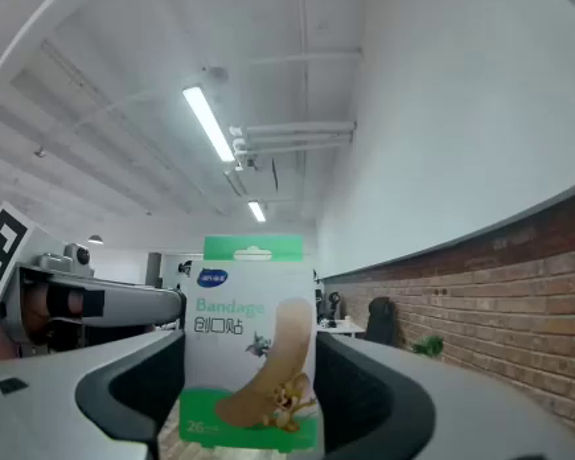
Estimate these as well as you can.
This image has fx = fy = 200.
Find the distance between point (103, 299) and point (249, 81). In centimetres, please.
237.3 centimetres

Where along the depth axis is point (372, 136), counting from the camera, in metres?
1.601 metres

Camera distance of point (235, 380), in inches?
3.0 inches

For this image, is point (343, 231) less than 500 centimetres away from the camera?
yep

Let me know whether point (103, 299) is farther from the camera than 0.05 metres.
yep

